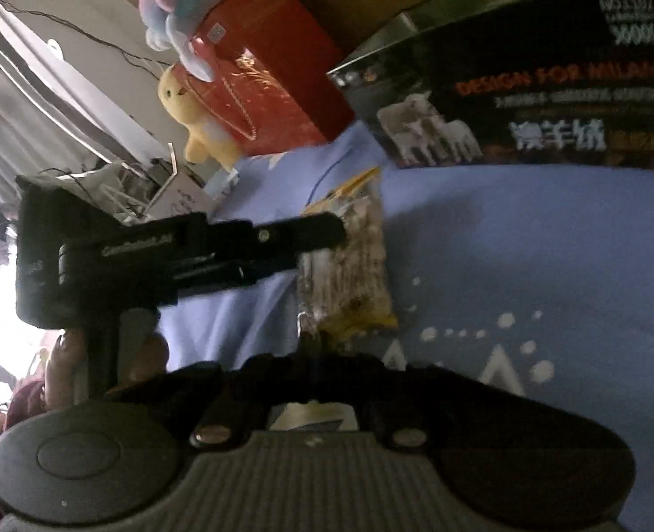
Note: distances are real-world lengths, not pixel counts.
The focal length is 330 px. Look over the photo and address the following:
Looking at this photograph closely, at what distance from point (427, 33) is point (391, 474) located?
0.524 feet

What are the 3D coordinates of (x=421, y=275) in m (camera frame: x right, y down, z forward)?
(0.044, 0.004, 0.149)

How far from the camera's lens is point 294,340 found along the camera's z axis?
0.179 metres

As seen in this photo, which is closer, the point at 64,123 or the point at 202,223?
the point at 202,223

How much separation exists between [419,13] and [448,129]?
0.139m

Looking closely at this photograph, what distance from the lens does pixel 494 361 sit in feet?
0.335

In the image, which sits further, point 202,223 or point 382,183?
point 382,183

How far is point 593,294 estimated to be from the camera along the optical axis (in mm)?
87

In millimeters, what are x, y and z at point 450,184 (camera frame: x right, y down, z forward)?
(70, -45, 173)

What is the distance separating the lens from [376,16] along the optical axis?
0.934 feet

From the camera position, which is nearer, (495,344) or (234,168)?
(495,344)

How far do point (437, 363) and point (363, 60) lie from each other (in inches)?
6.06

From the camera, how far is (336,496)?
42mm

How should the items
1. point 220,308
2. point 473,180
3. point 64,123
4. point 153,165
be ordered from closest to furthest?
point 473,180, point 220,308, point 153,165, point 64,123

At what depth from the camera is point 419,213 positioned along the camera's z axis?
0.177 meters

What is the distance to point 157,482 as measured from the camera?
0.041 m

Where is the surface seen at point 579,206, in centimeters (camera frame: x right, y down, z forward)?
(10.9, -2.5, 11.0)

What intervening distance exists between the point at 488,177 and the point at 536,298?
8.0cm

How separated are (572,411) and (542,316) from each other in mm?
37

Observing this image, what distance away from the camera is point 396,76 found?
15.1cm

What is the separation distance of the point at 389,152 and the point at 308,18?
0.739 ft

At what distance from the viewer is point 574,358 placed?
0.266 feet

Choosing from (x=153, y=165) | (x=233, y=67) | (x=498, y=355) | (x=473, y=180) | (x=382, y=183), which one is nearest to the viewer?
(x=498, y=355)
